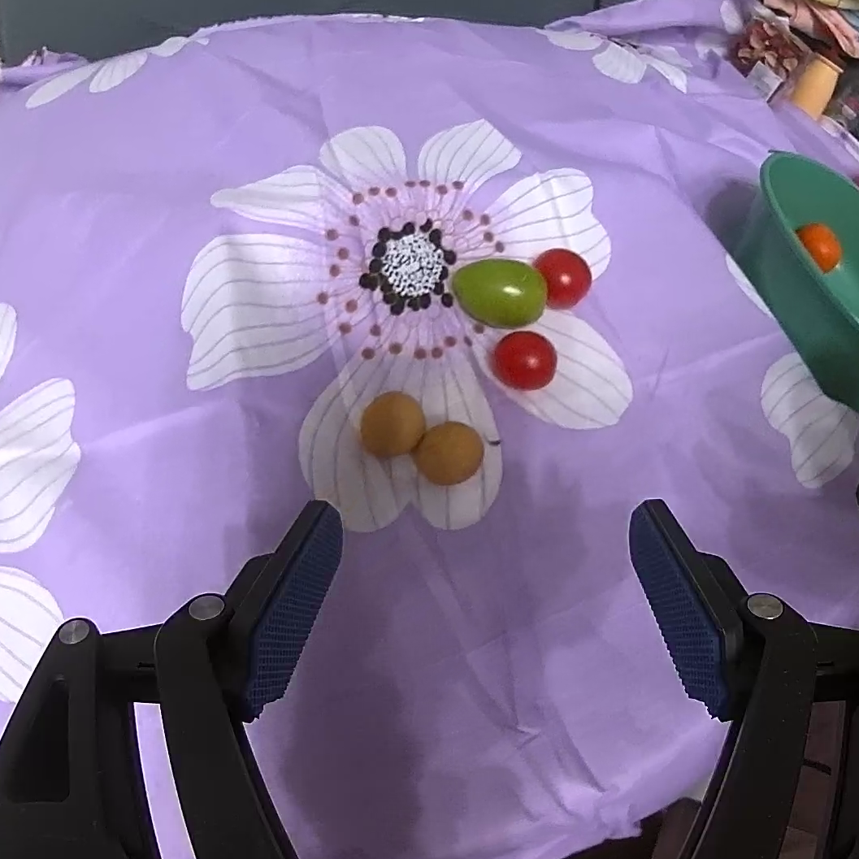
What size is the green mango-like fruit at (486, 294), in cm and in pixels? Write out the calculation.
Physical size ≈ 4.5 cm
Edge pixels: (453, 294), (547, 294)
Size in the image = 547 − 453 = 94 px
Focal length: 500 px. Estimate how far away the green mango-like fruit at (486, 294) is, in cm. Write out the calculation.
Distance = focal length × physical size ÷ size in the image = 500 × 4.5 ÷ 94 = 23.9 cm
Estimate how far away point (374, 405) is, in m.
0.20
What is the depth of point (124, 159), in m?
0.25
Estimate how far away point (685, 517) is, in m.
0.21
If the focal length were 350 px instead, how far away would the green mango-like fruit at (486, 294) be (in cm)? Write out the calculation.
Distance = focal length × physical size ÷ size in the image = 350 × 4.5 ÷ 94 = 16.8 cm
